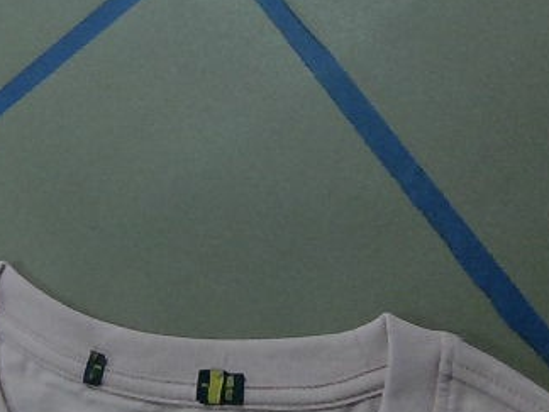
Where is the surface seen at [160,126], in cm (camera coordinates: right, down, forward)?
(-4.5, -3.1, 30.7)

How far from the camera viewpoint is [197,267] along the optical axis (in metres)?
0.291

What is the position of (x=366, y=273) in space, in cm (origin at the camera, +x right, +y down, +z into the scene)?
(3.2, 2.4, 27.6)

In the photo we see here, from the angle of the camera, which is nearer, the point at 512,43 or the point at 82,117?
the point at 512,43

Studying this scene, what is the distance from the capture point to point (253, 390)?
0.276m

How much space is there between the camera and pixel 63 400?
0.292 meters

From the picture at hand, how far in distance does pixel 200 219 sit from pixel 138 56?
0.074 meters

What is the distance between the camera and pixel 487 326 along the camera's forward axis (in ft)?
0.866

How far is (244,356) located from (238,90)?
0.331 ft

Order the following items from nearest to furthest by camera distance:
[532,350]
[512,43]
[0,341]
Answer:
[532,350]
[512,43]
[0,341]

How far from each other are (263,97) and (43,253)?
0.107 metres

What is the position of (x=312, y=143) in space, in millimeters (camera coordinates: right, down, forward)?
(14, -23, 291)

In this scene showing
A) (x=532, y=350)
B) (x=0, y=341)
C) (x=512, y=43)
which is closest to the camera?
(x=532, y=350)

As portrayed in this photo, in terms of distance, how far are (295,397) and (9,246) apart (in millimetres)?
132

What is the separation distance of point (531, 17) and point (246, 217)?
12.2 cm

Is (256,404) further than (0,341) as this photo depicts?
No

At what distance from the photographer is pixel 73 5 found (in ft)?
1.077

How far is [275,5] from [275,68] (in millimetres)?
26

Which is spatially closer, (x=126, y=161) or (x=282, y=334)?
(x=282, y=334)

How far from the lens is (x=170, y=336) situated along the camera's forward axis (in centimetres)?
28.8

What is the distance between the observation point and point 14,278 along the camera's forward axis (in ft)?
1.009

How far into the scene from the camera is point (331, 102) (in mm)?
293

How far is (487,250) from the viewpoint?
0.882ft
